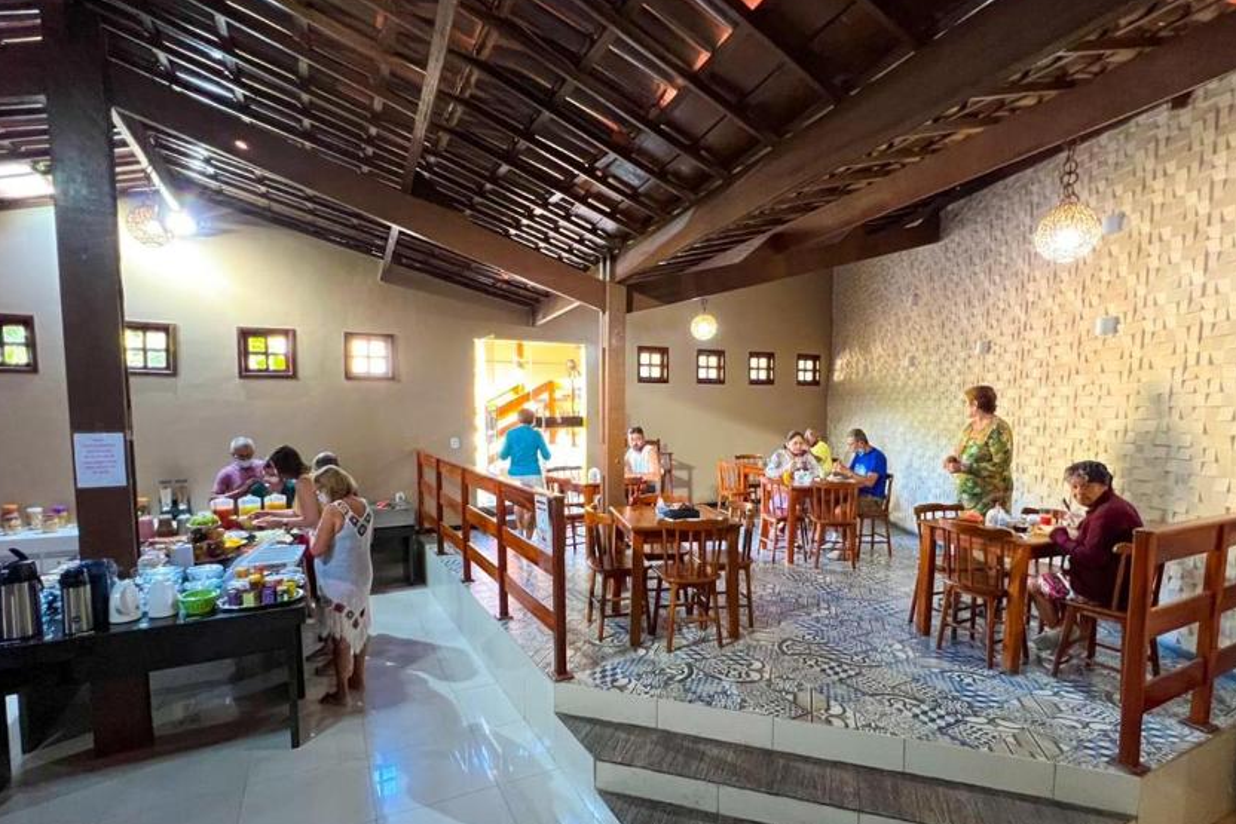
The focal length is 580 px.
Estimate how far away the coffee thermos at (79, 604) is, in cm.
288.7
